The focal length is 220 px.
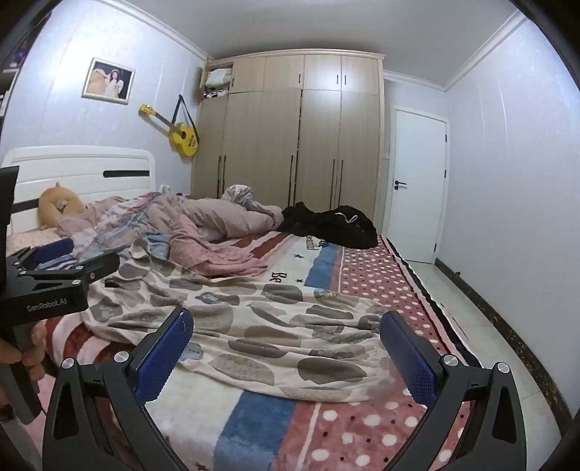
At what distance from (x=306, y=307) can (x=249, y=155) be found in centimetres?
211.1

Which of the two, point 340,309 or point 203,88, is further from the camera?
point 203,88

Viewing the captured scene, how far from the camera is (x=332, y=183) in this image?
2145mm

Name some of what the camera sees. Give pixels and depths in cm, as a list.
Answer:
- bed [380, 283]: 68.1 cm

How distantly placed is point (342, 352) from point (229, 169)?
2369mm

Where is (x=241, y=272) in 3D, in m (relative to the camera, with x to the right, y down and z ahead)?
(-0.137, 0.081, 0.704)

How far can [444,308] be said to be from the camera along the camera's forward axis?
0.517 meters

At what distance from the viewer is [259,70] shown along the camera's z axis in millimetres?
1962

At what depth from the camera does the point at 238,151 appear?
2268 mm

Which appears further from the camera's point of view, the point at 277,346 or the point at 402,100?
the point at 402,100

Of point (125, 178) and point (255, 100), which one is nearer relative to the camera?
point (125, 178)

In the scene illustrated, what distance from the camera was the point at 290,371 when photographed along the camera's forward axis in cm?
31.2

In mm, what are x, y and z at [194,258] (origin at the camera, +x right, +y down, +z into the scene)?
(-270, 36, 630)

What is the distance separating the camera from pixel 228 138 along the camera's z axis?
7.400 ft

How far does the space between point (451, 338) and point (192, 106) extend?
3.006 meters

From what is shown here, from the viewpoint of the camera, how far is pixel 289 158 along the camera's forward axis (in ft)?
7.123

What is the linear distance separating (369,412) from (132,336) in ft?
1.373

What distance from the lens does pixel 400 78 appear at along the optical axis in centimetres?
206.3
